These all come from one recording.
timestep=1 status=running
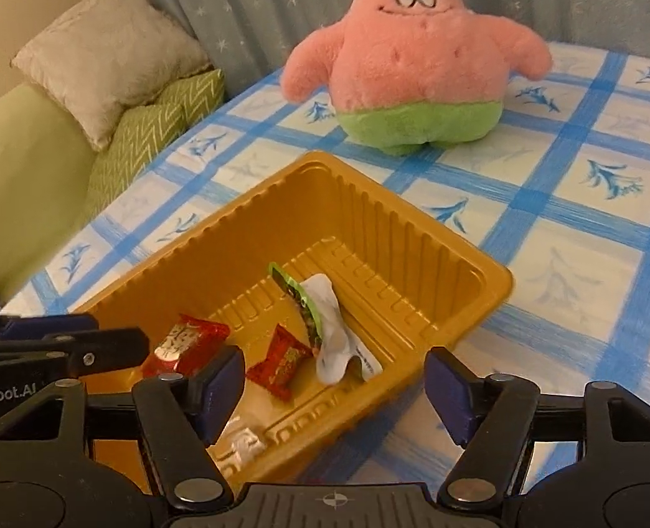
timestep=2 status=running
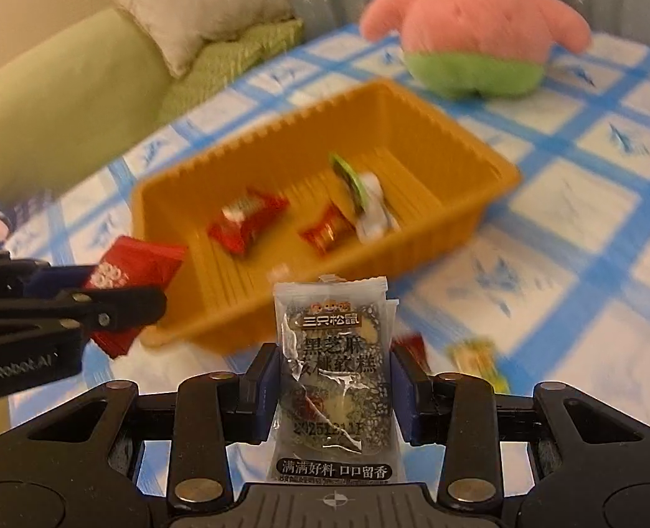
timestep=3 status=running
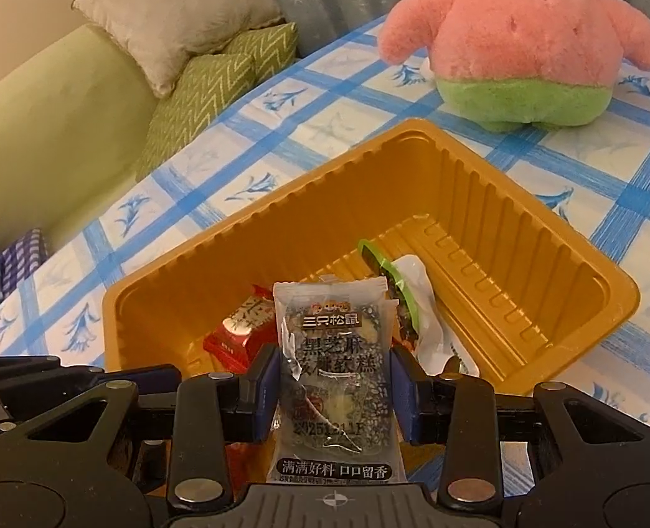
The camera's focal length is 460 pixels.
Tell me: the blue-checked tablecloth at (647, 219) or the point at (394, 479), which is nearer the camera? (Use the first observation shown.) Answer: The point at (394, 479).
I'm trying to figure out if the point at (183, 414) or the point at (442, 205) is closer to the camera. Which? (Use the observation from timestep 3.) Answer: The point at (183, 414).
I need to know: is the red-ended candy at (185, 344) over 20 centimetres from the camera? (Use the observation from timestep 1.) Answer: Yes.
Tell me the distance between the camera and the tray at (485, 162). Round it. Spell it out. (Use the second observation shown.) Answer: Thirty-two centimetres.
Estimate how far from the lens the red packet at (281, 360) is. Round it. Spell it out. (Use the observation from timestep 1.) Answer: Thirty centimetres.
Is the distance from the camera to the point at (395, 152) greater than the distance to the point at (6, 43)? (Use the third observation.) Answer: No.
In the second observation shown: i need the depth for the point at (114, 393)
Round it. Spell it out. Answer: Nine centimetres.
